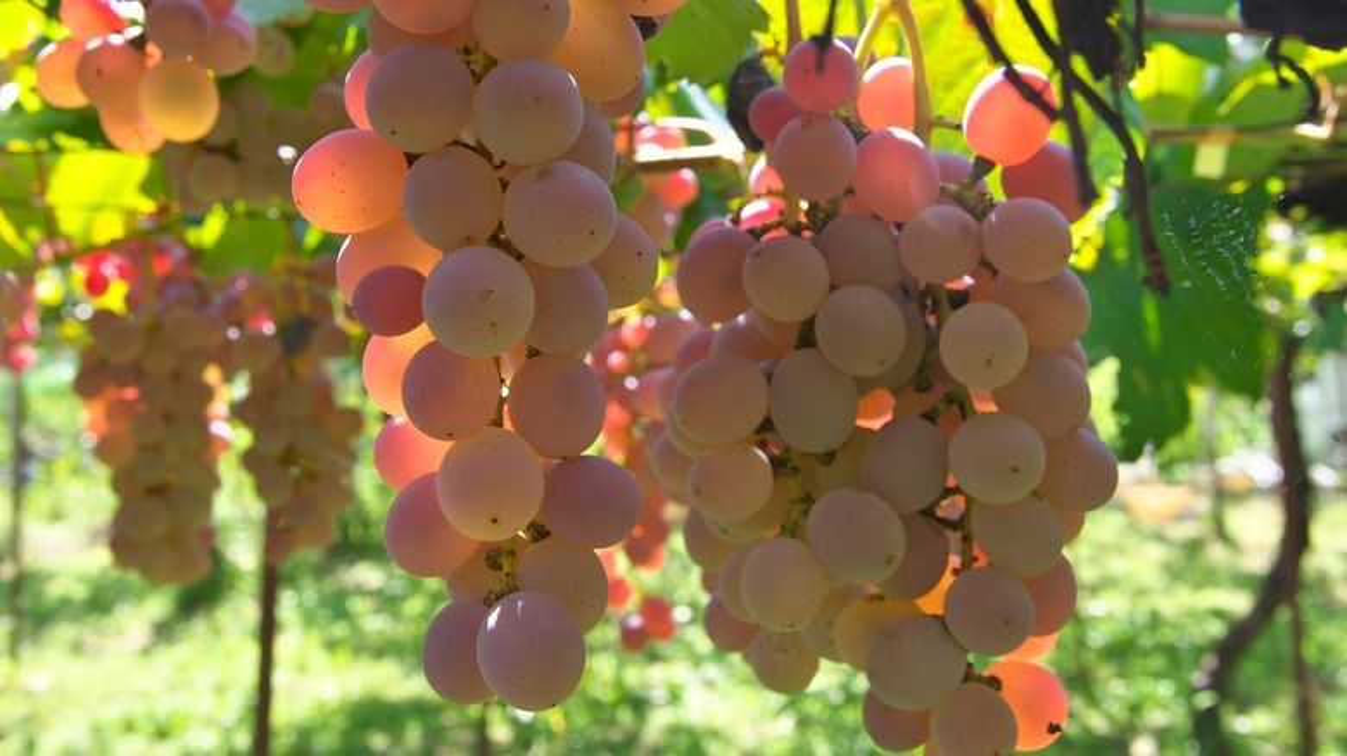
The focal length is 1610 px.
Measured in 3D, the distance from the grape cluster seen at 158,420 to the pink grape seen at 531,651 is 381 mm.
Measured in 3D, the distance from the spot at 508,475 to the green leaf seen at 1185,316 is 210 mm.
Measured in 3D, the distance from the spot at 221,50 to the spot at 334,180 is 138 mm.
